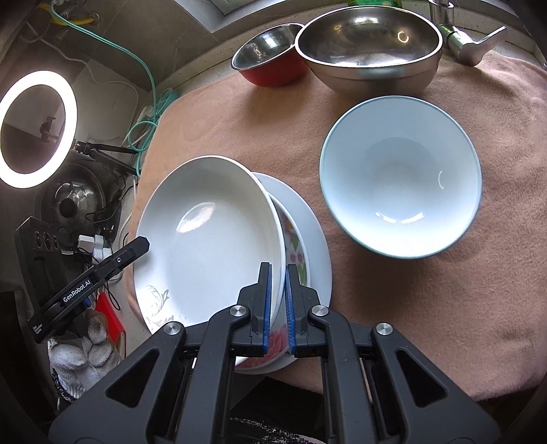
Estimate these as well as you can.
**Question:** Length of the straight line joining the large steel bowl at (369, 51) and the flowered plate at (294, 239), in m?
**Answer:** 0.210 meters

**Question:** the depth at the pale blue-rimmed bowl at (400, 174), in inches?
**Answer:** 5.6 inches

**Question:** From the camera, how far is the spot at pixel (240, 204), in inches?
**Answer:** 6.8 inches

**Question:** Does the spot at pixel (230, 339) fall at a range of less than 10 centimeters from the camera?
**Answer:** Yes

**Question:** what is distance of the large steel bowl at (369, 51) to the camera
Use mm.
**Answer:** 155 millimeters

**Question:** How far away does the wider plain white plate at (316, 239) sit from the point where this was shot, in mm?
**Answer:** 153 millimeters

